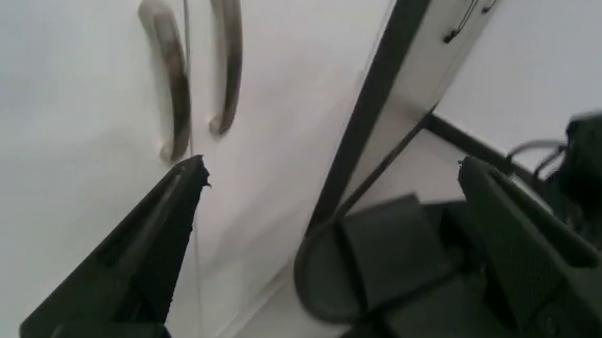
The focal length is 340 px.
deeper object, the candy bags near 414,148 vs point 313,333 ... Candy bags not visible
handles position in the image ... 178,77
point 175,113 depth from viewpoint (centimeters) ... 21.2
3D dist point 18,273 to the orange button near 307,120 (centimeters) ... Not in this picture
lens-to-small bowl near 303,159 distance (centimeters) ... Not in view
